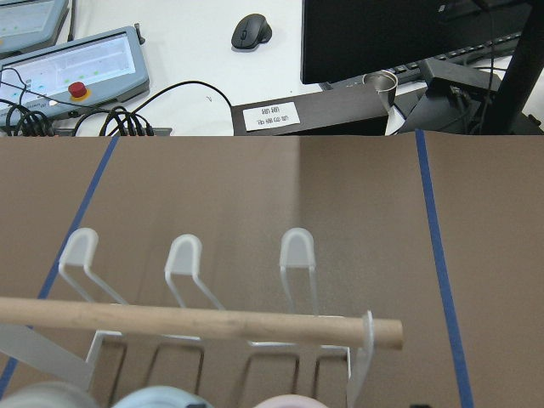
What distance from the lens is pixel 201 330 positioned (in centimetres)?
19.0

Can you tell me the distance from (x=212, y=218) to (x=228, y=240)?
0.119 ft

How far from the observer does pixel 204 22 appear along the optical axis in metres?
0.897

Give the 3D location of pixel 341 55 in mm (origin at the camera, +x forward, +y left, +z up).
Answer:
(492, -85, 184)

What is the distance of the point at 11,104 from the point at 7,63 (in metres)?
0.262

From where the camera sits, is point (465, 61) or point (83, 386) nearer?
point (83, 386)

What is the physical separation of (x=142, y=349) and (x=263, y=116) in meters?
0.368

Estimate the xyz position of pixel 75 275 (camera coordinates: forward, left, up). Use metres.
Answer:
(0.413, 0.208, -0.077)

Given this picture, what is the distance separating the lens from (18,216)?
1.526 ft

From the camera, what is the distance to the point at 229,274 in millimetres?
399

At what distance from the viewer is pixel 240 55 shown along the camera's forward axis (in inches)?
31.81

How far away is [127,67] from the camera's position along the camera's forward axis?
2.490 feet

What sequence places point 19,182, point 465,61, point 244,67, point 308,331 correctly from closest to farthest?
1. point 308,331
2. point 19,182
3. point 465,61
4. point 244,67

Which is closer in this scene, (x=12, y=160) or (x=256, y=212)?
(x=256, y=212)

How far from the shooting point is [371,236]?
413 mm

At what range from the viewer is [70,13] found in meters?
0.954

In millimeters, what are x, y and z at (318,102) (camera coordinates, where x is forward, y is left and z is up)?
(600, -69, 153)

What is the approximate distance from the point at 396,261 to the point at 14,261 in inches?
16.02

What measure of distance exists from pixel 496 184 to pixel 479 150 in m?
0.052

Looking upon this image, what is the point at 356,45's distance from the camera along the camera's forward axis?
0.485 meters

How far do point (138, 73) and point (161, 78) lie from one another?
0.174ft

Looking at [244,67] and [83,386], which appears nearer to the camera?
[83,386]

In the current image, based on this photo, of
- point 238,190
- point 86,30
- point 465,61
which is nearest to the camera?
point 238,190
